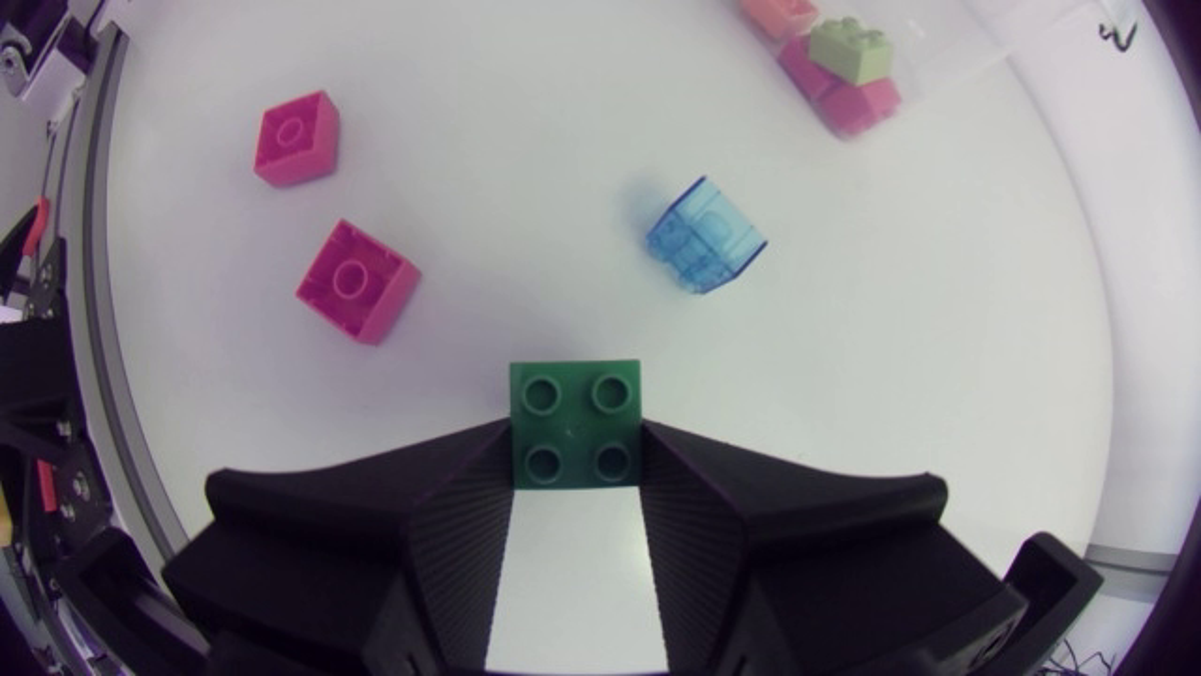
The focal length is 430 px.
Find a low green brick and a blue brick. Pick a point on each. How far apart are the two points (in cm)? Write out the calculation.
Low green brick: at (577, 423), depth ~ 9.9 cm
Blue brick: at (708, 237), depth ~ 13.0 cm
Difference in the image plane ~ 6.5 cm
Depth difference = 13.0 - 9.9 = 3.1 cm
Distance = sqrt(difference in the image plane**2 + depth difference**2) = sqrt(6.5**2 + 3.1**2) = 7.2 cm
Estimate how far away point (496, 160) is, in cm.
15.9
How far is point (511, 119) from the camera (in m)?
0.162
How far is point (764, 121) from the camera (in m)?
0.176
